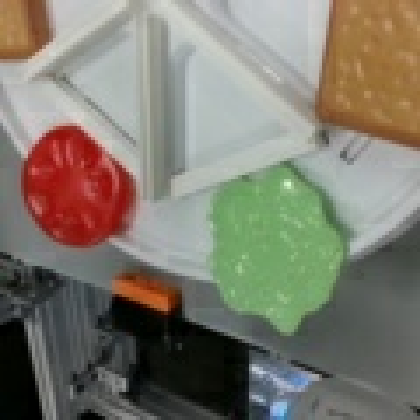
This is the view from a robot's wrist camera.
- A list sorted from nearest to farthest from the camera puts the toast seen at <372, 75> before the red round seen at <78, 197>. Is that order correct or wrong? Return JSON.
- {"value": "correct"}
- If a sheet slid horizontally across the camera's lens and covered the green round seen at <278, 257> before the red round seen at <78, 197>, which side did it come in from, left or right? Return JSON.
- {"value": "right"}
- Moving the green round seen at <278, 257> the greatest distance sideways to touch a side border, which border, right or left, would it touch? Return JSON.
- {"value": "left"}
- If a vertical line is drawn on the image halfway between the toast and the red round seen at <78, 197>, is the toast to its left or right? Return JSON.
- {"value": "right"}
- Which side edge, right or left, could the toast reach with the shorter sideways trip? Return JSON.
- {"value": "right"}
